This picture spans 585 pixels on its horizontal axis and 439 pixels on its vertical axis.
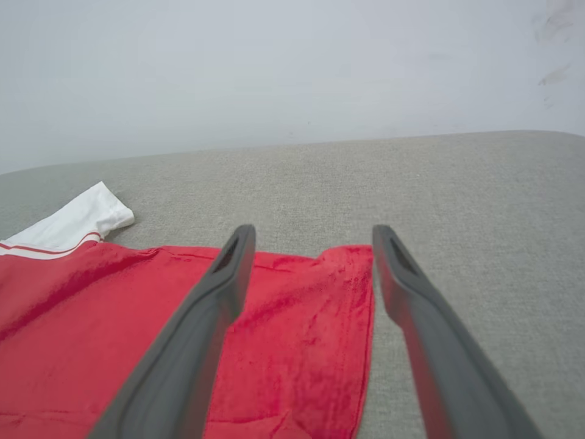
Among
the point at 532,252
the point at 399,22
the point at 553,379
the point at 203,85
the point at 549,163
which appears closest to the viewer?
the point at 553,379

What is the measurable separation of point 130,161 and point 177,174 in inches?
5.71

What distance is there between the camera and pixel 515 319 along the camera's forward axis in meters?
0.195

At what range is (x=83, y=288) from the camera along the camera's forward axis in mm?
276

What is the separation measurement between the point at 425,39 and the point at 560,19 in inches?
8.21

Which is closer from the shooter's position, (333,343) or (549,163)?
(333,343)

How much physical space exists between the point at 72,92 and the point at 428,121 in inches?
29.47

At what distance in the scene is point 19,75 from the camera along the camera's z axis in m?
0.648

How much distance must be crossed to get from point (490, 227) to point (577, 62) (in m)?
0.450

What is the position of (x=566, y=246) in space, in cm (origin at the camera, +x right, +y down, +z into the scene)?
(23.0, 2.3, 23.1)

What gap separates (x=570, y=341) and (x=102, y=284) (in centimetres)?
36.8

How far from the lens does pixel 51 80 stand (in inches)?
25.38

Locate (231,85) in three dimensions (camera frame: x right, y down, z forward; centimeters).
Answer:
(-11.8, -26.1, 58.6)

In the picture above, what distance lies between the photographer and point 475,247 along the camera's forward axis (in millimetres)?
244

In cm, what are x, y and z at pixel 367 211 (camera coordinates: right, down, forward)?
(7.6, -0.8, 29.9)

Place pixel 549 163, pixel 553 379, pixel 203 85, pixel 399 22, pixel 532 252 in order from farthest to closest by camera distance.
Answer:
pixel 203 85, pixel 399 22, pixel 549 163, pixel 532 252, pixel 553 379

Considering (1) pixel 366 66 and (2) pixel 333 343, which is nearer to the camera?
(2) pixel 333 343

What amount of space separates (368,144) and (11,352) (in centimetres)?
44.4

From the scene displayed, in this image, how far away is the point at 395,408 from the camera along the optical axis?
172mm

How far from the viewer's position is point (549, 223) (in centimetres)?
25.2

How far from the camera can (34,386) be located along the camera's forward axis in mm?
217

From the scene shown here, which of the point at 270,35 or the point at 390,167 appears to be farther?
the point at 270,35

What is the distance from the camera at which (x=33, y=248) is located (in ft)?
1.076
